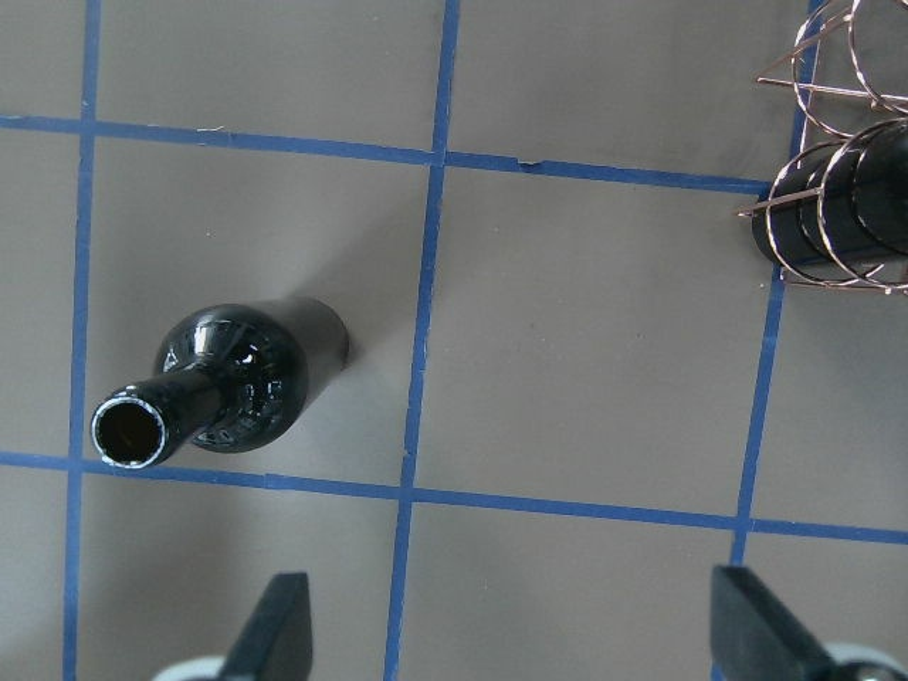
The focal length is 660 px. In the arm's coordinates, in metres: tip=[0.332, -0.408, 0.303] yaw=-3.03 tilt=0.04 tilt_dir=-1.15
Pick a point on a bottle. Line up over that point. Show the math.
Bottle: at (237, 368)
Where the gripper would land: (480, 397)
Error right in the image ~ -0.110 m
Error up in the image ~ 0.042 m
Image right, in the arm's axes = (cos(yaw), sin(yaw)) = (cos(-3.03), sin(-3.03)) = (-0.994, -0.111)
Image up, in the arm's axes = (-sin(yaw), cos(yaw)) = (0.111, -0.994)
Move = error right * image right + error up * image up = -0.110 * (-0.994, -0.111) + 0.042 * (0.111, -0.994) = (0.114, -0.030) m
New position = tip + move = (0.332, -0.408) + (0.114, -0.030) = (0.446, -0.438) m
Length of the move = sqrt(0.114**2 + (-0.030)**2) = 0.118 m
Lined up before moving (within 0.02 m)? 0.118 >= 0.02, so no
